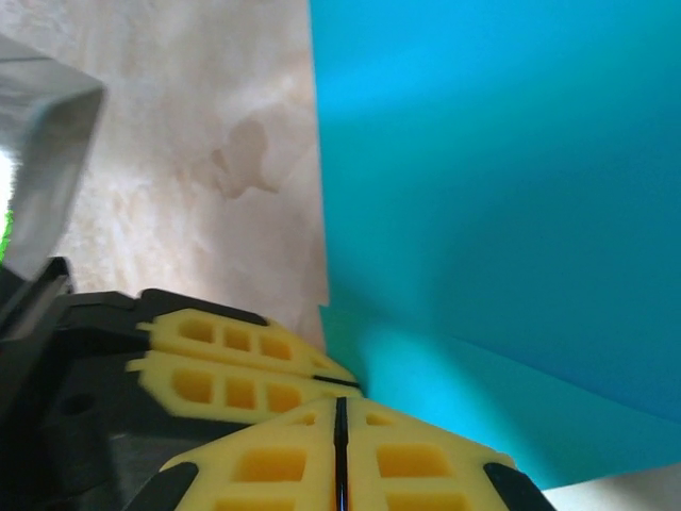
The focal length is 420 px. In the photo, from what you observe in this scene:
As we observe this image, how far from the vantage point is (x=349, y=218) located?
0.122m

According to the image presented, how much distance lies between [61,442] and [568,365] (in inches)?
4.03

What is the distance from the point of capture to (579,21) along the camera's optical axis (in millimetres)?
73

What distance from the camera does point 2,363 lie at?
0.283 feet

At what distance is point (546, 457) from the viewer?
0.296ft

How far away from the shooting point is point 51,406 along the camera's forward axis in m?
0.084

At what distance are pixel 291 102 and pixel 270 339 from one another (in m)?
0.074

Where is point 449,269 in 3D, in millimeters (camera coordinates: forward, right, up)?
(101, 26, -2)

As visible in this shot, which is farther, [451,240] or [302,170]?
[302,170]

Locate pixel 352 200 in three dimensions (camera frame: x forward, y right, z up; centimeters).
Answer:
(12.0, 0.3, 1.7)

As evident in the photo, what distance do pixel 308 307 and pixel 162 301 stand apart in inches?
1.82

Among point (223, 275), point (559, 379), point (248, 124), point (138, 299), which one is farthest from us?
point (223, 275)

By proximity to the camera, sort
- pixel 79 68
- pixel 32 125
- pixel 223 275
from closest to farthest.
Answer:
pixel 32 125
pixel 223 275
pixel 79 68

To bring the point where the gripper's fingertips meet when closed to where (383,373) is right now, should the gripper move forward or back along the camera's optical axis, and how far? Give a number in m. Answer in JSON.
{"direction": "forward", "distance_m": 0.029}

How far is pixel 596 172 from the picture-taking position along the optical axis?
0.247ft

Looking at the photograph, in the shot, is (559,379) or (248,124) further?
(248,124)

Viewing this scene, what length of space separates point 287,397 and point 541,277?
0.069 m

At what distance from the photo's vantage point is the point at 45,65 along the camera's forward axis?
0.245ft

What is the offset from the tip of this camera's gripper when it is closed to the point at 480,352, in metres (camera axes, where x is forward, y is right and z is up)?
(0.005, 0.032, 0.014)

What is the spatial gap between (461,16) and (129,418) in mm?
108

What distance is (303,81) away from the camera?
0.125m

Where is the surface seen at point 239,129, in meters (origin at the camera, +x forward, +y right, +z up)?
(0.153, -0.037, 0.048)

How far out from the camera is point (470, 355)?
0.100 meters

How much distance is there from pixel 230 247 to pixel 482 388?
11.4 centimetres

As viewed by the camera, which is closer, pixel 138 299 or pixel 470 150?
pixel 470 150

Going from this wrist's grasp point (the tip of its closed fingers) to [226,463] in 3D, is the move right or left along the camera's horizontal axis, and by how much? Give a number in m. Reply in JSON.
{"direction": "left", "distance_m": 0.018}

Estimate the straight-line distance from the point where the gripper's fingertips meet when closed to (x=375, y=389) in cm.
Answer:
3.3
